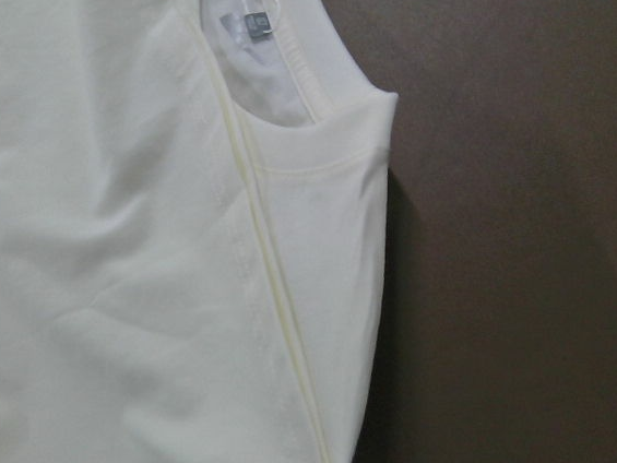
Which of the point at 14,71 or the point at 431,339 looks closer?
the point at 431,339

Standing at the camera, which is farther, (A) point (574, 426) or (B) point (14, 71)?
(B) point (14, 71)

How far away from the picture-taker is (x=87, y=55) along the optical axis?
276mm

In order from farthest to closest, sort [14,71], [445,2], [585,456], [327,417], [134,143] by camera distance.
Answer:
[14,71]
[134,143]
[445,2]
[585,456]
[327,417]

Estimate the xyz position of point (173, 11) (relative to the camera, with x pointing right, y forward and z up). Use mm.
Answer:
(-72, 266, 116)

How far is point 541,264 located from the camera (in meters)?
0.220

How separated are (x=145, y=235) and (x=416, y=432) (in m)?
0.166

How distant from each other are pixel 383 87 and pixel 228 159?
83mm

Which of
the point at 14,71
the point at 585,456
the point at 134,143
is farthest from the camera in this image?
the point at 14,71

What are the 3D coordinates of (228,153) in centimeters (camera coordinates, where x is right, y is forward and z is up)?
(-4.0, 25.5, 3.9)

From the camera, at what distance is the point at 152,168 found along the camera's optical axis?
0.876ft

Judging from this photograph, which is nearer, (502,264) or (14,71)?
(502,264)

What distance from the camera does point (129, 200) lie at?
269mm

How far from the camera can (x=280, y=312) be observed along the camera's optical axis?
0.215m

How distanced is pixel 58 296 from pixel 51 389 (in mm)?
51

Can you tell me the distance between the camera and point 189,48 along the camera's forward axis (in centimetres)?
26.4

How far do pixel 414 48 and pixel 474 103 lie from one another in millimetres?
39

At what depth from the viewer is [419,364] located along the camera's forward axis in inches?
9.01

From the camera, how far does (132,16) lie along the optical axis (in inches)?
10.71

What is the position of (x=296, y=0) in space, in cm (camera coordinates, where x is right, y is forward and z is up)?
(-0.6, 25.3, 11.6)

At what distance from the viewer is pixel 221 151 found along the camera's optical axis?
0.840ft

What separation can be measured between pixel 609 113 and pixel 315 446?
0.185 metres

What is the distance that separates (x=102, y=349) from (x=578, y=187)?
0.242 meters
